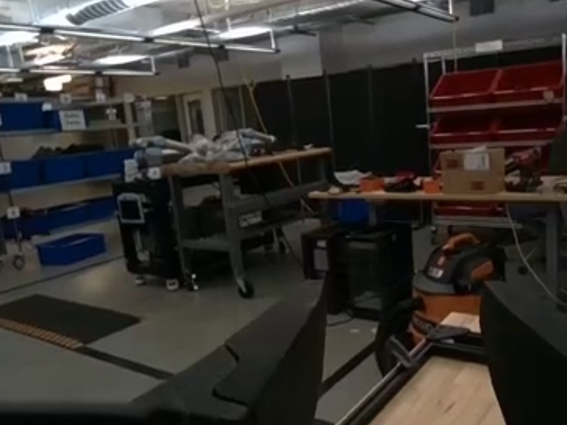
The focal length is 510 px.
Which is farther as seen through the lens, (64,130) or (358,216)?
(64,130)

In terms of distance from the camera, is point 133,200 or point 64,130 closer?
point 133,200

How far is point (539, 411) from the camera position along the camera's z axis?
2.95 inches

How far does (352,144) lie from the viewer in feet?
15.31

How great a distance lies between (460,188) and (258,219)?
168.7 centimetres

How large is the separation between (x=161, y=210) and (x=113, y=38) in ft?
8.70

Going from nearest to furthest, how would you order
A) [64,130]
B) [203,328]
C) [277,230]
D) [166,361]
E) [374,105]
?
[166,361], [203,328], [277,230], [374,105], [64,130]

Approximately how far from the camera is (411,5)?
194.31 inches

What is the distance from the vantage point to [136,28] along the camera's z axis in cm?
577.9

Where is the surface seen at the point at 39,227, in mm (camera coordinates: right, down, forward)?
(-2283, 143, 5201)

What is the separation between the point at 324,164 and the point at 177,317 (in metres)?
1.57

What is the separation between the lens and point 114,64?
5.95 m

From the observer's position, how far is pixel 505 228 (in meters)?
3.35

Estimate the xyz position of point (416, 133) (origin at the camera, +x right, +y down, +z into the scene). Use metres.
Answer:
(1.160, -0.689, 4.294)

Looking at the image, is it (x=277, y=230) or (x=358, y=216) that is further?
(x=277, y=230)

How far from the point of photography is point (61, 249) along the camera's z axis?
16.170ft

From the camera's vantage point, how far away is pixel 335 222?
10.909ft

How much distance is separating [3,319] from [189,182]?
5.115 feet

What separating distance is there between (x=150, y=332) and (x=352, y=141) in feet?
8.08

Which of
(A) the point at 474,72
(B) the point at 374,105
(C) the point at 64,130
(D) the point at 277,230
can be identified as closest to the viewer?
(A) the point at 474,72

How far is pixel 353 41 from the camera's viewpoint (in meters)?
5.49

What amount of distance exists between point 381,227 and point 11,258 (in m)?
3.78

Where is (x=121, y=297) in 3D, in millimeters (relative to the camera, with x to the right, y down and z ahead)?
(-1186, 636, 3978)
